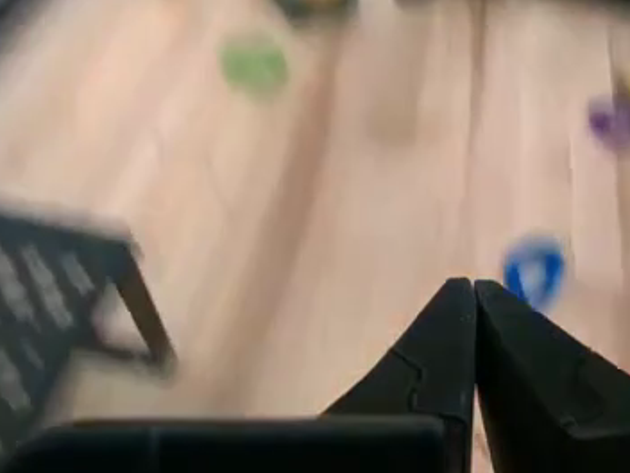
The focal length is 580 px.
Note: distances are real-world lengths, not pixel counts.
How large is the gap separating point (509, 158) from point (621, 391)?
0.437 m

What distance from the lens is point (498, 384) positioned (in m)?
0.080

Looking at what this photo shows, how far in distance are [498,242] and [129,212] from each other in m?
0.267

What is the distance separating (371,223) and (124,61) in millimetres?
250

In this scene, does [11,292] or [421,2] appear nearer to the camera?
[11,292]

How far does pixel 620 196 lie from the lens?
45.3 centimetres

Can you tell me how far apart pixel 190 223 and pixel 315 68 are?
0.183 meters

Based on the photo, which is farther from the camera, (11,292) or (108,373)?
(108,373)

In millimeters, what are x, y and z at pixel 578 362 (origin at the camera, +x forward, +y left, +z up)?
(67, -32, -16)

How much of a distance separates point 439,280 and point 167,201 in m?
0.202

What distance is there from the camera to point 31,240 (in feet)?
0.861

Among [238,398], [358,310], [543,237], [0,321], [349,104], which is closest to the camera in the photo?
[0,321]

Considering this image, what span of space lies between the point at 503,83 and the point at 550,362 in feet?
1.629

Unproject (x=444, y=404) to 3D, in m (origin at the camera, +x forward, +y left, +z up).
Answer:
(0.062, -0.014, -0.018)

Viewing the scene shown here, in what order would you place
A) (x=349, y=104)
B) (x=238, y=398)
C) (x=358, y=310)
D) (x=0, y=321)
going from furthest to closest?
1. (x=349, y=104)
2. (x=358, y=310)
3. (x=238, y=398)
4. (x=0, y=321)

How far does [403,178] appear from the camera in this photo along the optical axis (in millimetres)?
455

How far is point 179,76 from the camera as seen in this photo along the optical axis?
50.2 centimetres

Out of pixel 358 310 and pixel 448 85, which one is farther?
pixel 448 85

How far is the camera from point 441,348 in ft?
0.247

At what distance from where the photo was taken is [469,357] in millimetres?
73

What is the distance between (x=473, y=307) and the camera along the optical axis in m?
0.090

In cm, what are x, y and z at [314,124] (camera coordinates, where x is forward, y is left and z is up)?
(48.0, -0.1, 9.2)

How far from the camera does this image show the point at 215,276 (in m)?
0.408
